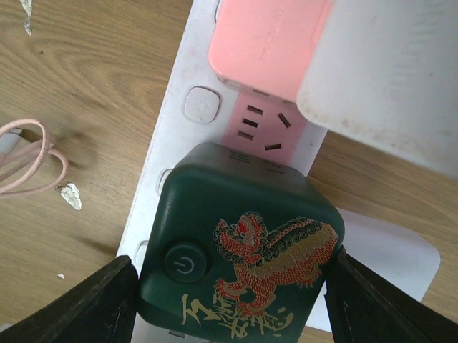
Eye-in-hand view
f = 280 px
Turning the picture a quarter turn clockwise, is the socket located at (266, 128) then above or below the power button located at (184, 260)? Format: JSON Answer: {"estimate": "below"}
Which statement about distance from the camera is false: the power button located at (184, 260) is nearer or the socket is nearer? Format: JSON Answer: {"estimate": "the socket is nearer"}
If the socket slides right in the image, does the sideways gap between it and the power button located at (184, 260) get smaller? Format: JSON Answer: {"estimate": "no"}
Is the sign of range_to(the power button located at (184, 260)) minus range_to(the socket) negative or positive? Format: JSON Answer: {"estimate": "negative"}
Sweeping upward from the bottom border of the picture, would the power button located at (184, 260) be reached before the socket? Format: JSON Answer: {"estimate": "yes"}
